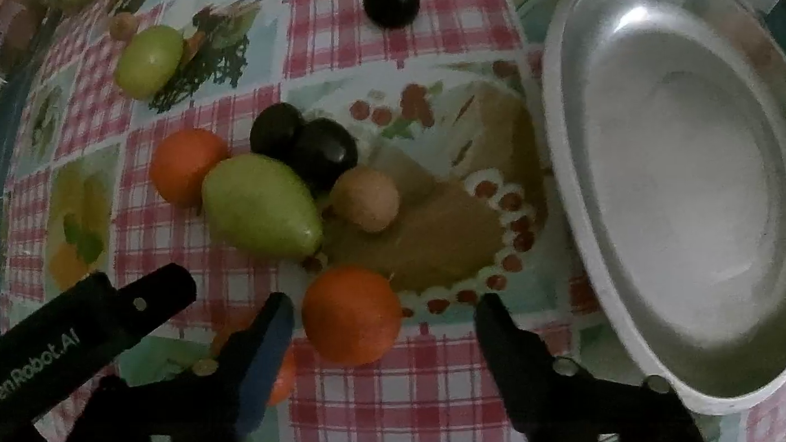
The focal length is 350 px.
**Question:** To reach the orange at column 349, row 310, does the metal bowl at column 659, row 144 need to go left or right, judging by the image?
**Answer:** left

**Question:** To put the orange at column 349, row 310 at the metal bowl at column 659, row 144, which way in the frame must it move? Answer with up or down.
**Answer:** up

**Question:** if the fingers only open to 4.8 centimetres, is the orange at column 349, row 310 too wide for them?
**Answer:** No.

